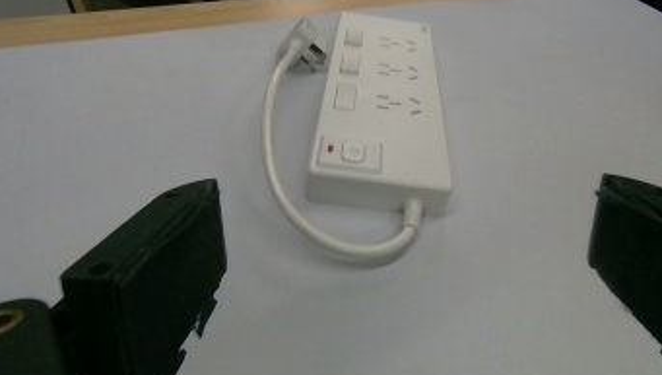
**Where along the depth axis is the spot at 428,193, counting from the camera? Report lengths in mm. Leave out the unit.**
246

**Where along the depth axis is the spot at 43,228, counting from the camera? Report lengths in mm. Leave out the unit.**
235

**Where along the depth axis is the spot at 358,191, counting from the camera? Report lengths in mm. Leave out the unit.**
250

**Where along the depth axis is the spot at 647,131, counting from the camera? Report lengths in mm. Leave out the unit.**
341

**Where along the depth axis is the spot at 651,61, counting from the camera? Report lengths in mm. Leave out the unit.**
433

